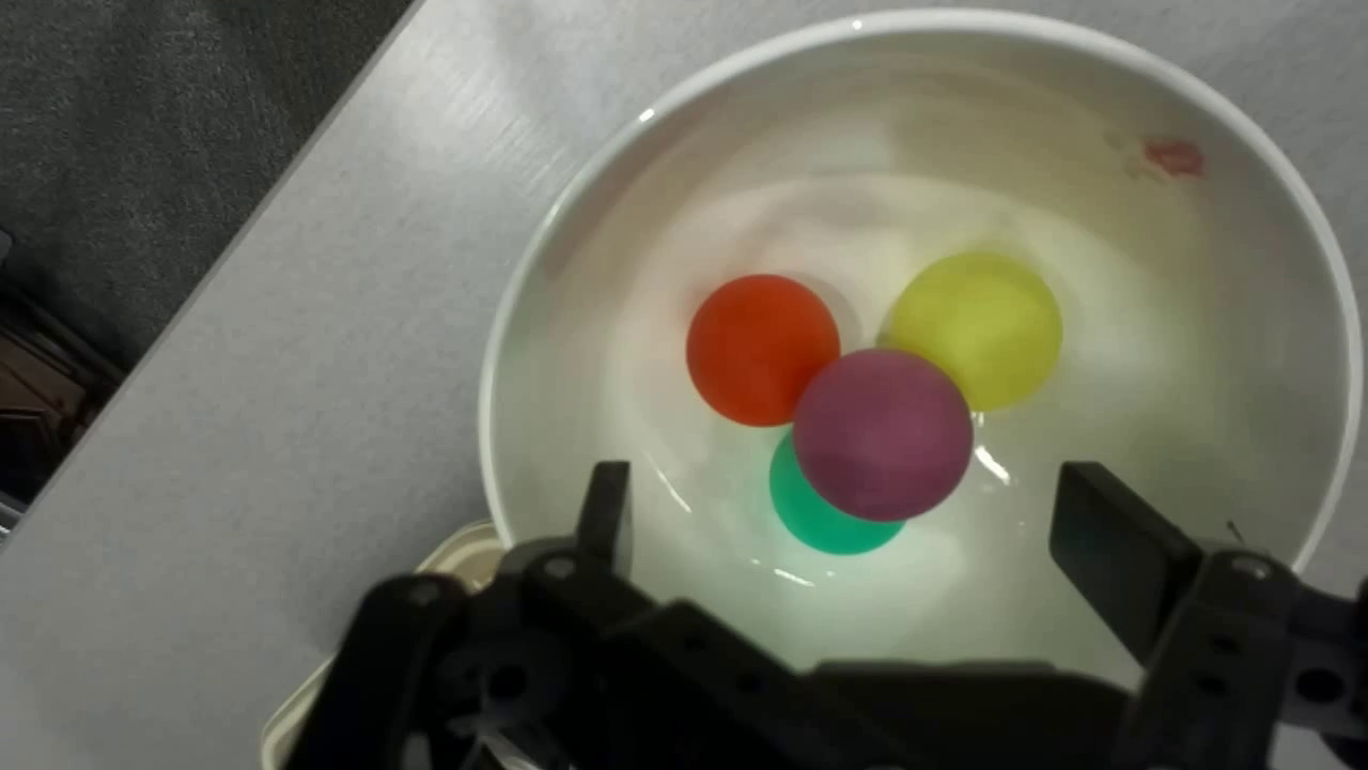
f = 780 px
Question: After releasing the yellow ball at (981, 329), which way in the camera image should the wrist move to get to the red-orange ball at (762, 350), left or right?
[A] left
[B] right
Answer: A

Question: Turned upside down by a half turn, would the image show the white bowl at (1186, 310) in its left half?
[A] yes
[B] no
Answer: A

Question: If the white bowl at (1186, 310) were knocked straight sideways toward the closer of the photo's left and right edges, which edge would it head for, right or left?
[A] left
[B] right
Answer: B

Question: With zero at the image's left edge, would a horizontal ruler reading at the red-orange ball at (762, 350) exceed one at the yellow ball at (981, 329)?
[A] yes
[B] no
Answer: B

